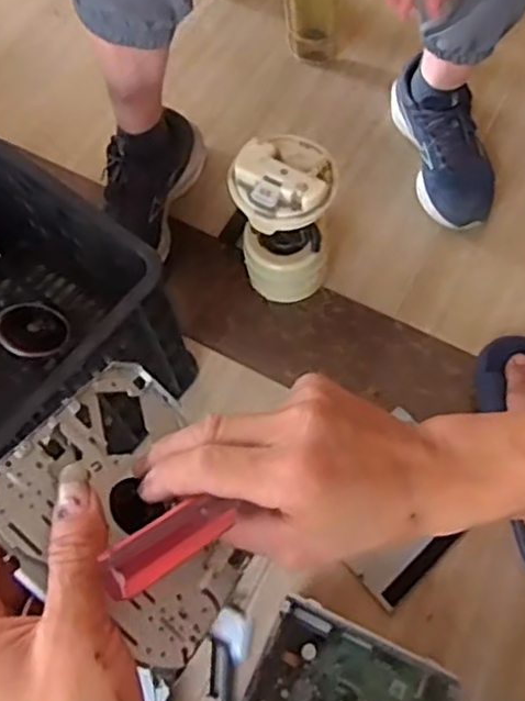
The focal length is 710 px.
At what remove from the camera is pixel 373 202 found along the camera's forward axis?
1013 millimetres

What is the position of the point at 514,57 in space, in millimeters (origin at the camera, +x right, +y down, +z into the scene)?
(395, -457, 1044)

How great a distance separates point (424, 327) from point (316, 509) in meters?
0.64

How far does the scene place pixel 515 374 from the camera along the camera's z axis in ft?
2.79

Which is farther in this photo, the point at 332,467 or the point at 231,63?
the point at 231,63

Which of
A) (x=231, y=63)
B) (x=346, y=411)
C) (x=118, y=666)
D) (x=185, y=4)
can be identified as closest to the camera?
(x=118, y=666)

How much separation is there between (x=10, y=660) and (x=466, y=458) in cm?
21.7

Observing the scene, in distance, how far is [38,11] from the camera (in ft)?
3.92

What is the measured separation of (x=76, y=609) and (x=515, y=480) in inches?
8.00

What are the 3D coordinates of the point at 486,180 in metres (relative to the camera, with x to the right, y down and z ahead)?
(0.314, -0.238, 0.958)

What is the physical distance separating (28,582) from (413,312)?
704 millimetres

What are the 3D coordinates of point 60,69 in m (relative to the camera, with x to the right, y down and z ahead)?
(-0.338, -0.472, 1.163)

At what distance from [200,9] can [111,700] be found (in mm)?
1138

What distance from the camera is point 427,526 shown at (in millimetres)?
350

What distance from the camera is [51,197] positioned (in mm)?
738

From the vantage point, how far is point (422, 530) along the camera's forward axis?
0.35 m

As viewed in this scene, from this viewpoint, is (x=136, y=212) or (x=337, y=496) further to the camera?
(x=136, y=212)

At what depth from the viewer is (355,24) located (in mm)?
1085

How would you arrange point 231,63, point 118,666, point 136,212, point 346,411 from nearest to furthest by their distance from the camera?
point 118,666 → point 346,411 → point 136,212 → point 231,63

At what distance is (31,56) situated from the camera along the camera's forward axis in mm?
1169

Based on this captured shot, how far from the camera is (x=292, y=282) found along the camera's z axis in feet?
2.99

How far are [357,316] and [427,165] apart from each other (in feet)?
0.78

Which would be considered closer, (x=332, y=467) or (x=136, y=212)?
(x=332, y=467)
